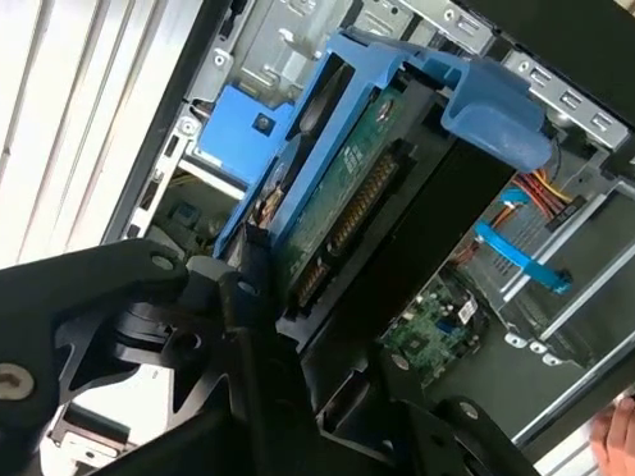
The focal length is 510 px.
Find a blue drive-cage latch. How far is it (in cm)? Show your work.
Position in the image: (246, 128)
Edge pixels: (223, 170), (260, 102)
Apparent span = √((260 - 223)² + (170 - 102)²) = 77 px
Actual span ≈ 4.2 cm
Depth = focal length · actual span / apparent span = 510 · 4.2 / 77 = 27.8 cm
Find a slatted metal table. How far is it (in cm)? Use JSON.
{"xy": [74, 128], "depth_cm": 44.7}
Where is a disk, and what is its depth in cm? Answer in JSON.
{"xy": [368, 166], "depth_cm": 11.6}
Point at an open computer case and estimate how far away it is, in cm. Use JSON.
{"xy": [572, 96], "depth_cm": 26.1}
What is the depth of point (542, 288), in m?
0.466
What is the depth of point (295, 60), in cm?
26.0
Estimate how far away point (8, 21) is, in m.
0.406
